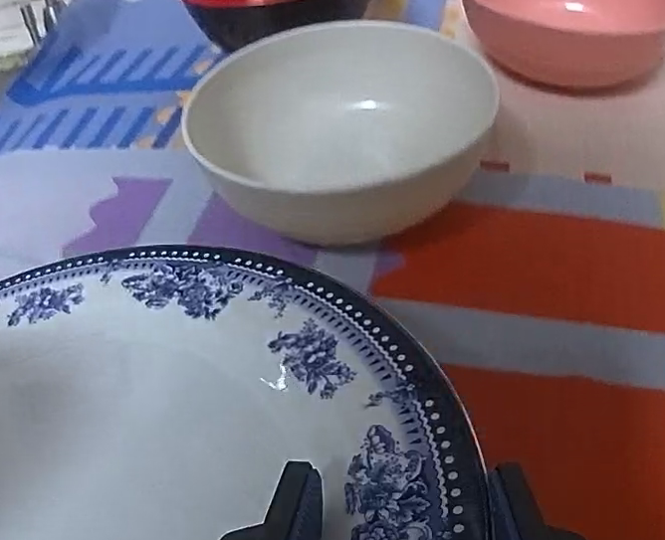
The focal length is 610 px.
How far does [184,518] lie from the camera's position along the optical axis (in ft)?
0.463

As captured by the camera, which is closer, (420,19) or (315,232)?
(315,232)

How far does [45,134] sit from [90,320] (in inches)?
9.13

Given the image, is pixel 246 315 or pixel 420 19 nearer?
pixel 246 315

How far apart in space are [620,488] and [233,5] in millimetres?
276

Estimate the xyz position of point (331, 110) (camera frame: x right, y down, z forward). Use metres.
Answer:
(-0.002, -0.076, 0.287)

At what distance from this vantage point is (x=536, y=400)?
195 millimetres

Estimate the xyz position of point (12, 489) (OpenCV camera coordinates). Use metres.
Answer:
(-0.095, 0.061, 0.153)

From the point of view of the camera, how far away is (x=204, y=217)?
27.6 cm

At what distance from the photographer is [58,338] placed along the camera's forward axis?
0.576 ft

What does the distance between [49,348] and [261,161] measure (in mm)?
136

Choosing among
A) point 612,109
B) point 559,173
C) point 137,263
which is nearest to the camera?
point 137,263

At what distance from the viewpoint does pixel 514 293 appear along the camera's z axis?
226mm

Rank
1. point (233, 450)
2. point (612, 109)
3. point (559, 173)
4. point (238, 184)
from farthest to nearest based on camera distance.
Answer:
point (612, 109), point (559, 173), point (238, 184), point (233, 450)

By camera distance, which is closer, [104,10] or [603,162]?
[603,162]

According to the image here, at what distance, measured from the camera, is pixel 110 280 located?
0.185m

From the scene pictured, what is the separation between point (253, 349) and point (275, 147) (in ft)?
0.472

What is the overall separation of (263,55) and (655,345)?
21.2 centimetres

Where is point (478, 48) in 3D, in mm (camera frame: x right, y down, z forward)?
(86, -137, 351)

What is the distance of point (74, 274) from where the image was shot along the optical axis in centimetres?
18.9

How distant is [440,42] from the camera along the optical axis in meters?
0.262

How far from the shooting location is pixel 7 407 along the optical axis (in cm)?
16.4

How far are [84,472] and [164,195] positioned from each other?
0.165 meters
